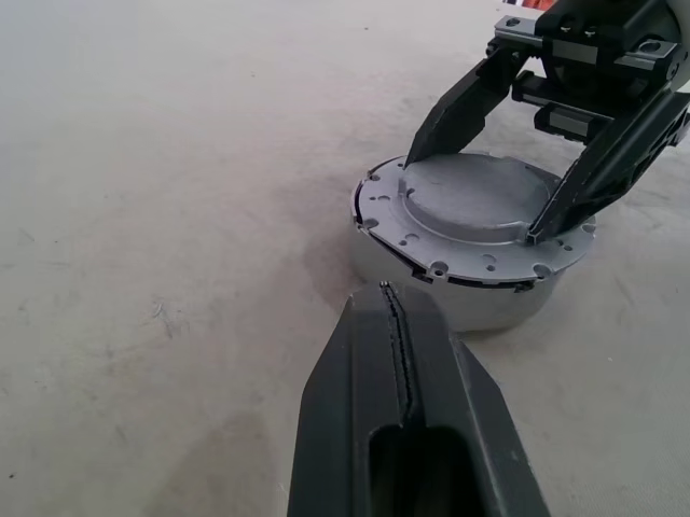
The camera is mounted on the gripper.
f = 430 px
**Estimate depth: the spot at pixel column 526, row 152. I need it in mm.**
About 269 mm.

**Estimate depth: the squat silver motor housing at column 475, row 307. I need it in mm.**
About 150 mm.

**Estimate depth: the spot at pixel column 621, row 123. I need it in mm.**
About 153 mm.

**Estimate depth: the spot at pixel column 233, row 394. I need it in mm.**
About 135 mm.

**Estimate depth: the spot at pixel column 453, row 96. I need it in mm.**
About 198 mm.

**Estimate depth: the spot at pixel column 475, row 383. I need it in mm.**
About 64 mm.

